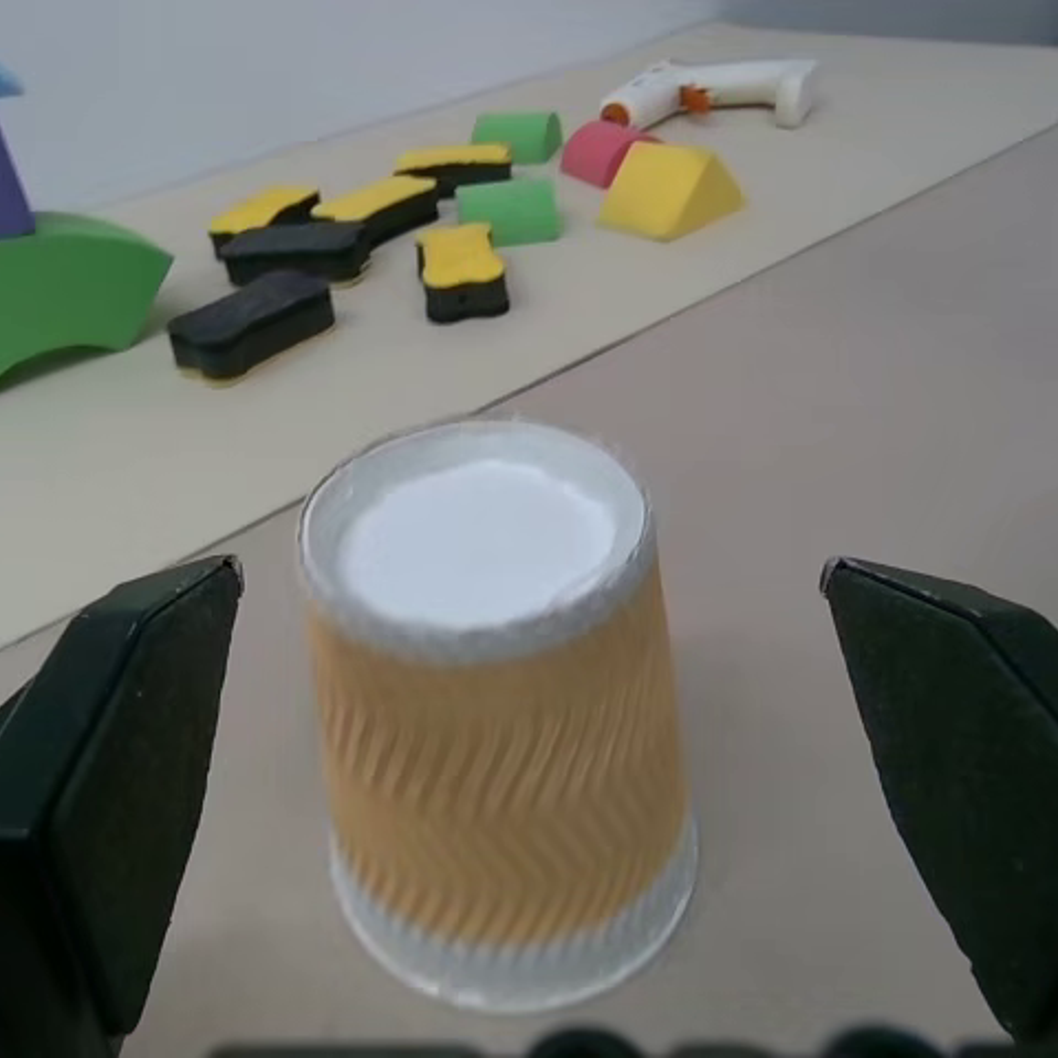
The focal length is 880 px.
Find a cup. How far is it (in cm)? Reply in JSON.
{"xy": [492, 706], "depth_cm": 11.9}
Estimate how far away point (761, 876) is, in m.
0.161
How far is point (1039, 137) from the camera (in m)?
0.484
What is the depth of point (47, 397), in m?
0.353
